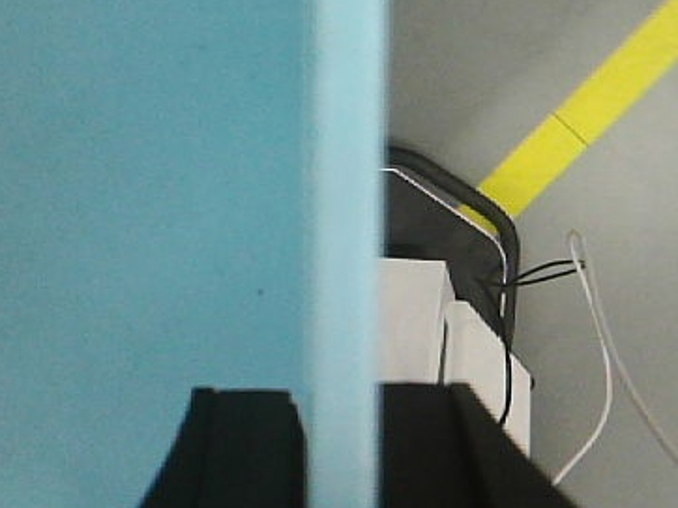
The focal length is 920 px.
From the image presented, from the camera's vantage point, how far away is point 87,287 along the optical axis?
0.203m

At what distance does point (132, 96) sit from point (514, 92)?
82.1 centimetres

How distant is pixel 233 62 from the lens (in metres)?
0.202

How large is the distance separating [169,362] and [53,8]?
82 mm

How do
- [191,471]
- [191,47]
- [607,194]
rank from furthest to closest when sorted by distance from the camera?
[607,194] > [191,47] > [191,471]

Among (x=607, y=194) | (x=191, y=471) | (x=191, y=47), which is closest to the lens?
(x=191, y=471)

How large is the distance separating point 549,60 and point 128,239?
0.842 metres

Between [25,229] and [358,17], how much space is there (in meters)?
0.124

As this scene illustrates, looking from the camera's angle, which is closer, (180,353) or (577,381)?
(180,353)

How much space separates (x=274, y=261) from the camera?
206 millimetres

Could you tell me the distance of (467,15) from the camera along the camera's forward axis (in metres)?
0.978

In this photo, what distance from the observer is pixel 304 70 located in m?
0.212

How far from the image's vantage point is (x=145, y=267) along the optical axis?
202 millimetres

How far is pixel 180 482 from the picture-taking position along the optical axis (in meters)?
0.095

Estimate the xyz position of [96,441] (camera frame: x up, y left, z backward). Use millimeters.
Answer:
(-41, 53, -206)

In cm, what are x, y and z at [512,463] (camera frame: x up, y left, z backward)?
(-2.1, -1.8, -9.6)

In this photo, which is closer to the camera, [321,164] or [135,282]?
[321,164]

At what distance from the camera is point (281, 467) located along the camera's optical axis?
100 mm

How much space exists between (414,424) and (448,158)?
2.943ft

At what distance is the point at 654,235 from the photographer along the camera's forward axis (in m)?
0.964

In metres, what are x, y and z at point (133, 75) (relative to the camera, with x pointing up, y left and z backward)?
(0.039, 0.045, -0.202)

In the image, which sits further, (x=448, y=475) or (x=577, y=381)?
(x=577, y=381)

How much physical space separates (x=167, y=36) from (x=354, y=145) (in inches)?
4.14
